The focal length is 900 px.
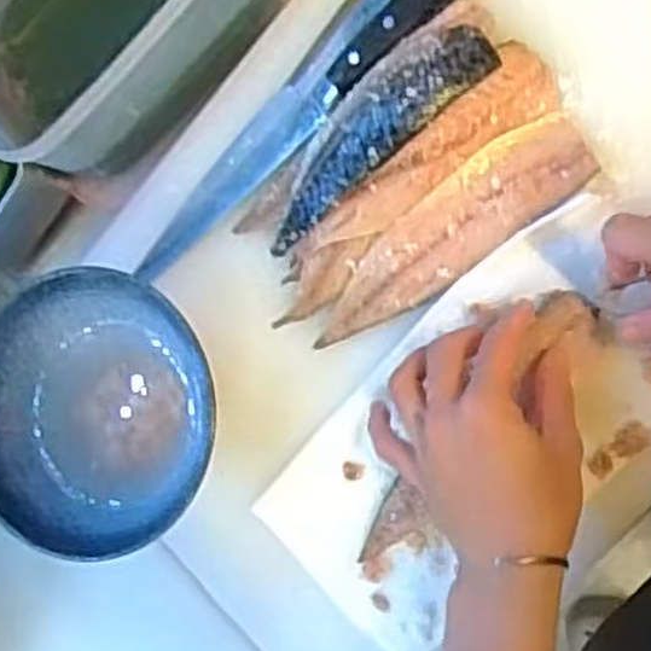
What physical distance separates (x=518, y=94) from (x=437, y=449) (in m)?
0.23

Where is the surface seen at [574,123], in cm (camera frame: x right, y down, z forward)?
(15.1, -12.2, 54.2)

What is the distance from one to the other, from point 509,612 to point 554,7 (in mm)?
361

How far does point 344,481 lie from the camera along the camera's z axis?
57.8cm

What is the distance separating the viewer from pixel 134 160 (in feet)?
2.17

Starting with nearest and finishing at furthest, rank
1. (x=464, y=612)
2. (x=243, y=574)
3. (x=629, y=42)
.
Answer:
(x=464, y=612), (x=629, y=42), (x=243, y=574)

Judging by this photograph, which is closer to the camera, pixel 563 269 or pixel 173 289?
pixel 563 269

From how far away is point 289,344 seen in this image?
0.60m

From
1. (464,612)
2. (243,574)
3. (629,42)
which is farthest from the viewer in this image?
(243,574)

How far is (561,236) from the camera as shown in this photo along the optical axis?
0.54m

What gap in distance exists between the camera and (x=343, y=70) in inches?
23.33

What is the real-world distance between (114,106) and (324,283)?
17.5 cm

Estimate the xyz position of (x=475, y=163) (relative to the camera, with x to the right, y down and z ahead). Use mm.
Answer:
(92, -97, 547)

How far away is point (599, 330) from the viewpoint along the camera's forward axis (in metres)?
0.52

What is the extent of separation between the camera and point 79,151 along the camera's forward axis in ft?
2.03

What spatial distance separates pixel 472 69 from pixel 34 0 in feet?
1.02

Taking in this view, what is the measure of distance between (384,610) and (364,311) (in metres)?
0.19

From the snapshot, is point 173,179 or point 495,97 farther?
point 173,179

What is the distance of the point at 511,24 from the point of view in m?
0.56

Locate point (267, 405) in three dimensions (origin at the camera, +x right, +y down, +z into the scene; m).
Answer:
(-0.037, 0.053, 0.606)

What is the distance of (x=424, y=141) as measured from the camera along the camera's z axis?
54.0 centimetres

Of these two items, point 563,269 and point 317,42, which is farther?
point 317,42

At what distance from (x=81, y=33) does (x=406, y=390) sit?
362 millimetres
